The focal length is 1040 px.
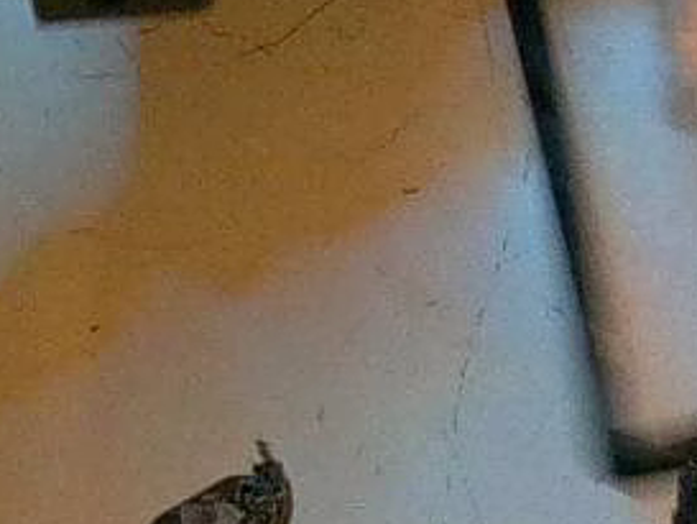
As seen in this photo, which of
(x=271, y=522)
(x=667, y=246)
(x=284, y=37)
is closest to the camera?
(x=271, y=522)

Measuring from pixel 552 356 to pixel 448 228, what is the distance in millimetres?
31

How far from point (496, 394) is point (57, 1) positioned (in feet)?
0.338

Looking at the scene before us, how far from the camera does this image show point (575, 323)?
185 mm

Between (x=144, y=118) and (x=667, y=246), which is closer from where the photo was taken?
(x=667, y=246)

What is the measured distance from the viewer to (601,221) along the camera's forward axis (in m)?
0.182

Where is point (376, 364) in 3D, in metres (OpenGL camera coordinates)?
(0.006, -0.021, -0.208)

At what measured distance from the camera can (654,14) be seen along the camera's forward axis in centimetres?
17.5

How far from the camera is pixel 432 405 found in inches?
7.94

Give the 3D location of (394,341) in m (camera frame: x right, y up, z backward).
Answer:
(0.009, -0.016, -0.205)

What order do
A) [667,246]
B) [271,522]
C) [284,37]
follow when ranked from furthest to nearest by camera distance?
[284,37]
[667,246]
[271,522]

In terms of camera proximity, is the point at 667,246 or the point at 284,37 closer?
the point at 667,246

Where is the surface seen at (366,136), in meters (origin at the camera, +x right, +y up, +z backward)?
(0.004, 0.024, -0.207)

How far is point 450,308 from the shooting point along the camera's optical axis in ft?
0.651

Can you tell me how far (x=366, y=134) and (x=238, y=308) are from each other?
0.156 feet

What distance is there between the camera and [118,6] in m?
0.146

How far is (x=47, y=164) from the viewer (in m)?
0.249

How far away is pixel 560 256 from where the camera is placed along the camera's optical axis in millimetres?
186

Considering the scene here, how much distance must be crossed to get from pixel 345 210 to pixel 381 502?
6.0 centimetres

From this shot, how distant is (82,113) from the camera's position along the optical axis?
0.242 metres

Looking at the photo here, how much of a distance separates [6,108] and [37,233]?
0.030 metres

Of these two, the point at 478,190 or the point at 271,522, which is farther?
the point at 478,190

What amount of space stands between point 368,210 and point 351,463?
0.171ft
